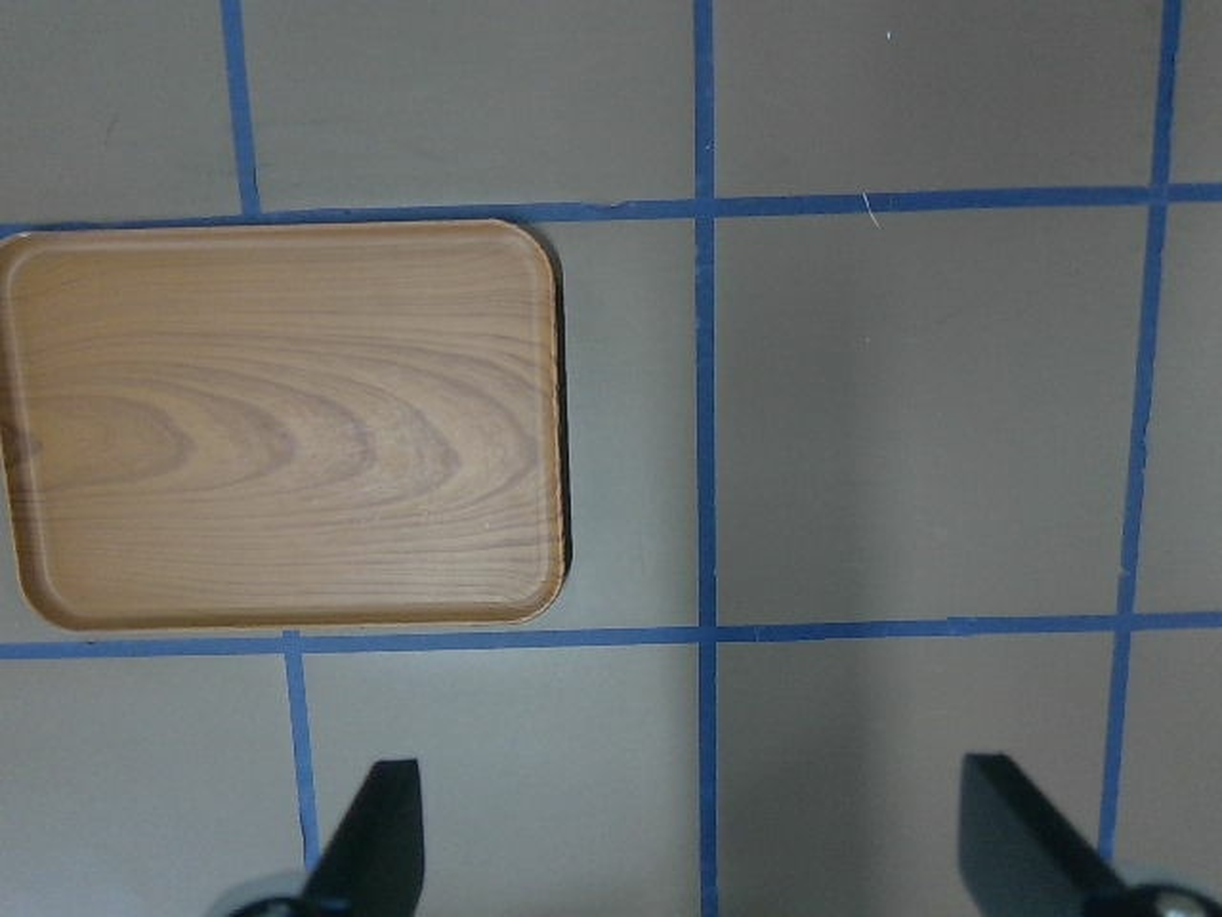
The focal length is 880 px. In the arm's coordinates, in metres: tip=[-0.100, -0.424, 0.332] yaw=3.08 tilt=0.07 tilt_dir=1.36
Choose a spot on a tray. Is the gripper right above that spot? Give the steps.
Tray: at (270, 425)
Spot straight below the gripper: (644, 459)
Error right in the picture ~ -0.208 m
Error up in the picture ~ 0.022 m
Picture right, in the arm's axes = (cos(yaw), sin(yaw)) = (cos(3.08), sin(3.08)) = (-0.998, 0.062)
Picture up, in the arm's axes = (-sin(yaw), cos(yaw)) = (-0.062, -0.998)
Move = error right * picture right + error up * picture up = -0.208 * (-0.998, 0.062) + 0.022 * (-0.062, -0.998) = (0.206, -0.035) m
Goal = tip + move = (-0.100, -0.424) + (0.206, -0.035) = (0.106, -0.459) m
Distance to move = sqrt(0.206**2 + (-0.035)**2) = 0.209 m
Lined up (within 0.02 m)? 0.209 >= 0.02, so no
